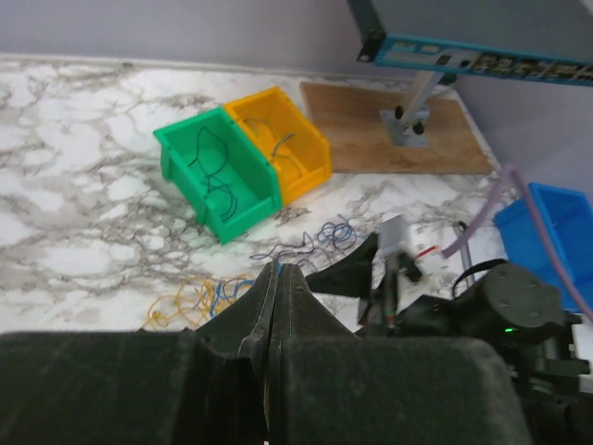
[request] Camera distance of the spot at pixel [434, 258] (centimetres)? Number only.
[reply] 29.7
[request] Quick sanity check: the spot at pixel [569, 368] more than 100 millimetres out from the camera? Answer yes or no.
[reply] Yes
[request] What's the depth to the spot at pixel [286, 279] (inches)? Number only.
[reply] 4.8
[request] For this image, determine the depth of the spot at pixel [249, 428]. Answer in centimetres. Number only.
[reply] 6.8
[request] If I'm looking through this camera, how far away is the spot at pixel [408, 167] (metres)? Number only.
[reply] 0.752
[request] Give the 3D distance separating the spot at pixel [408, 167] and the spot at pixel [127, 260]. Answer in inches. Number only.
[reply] 21.8
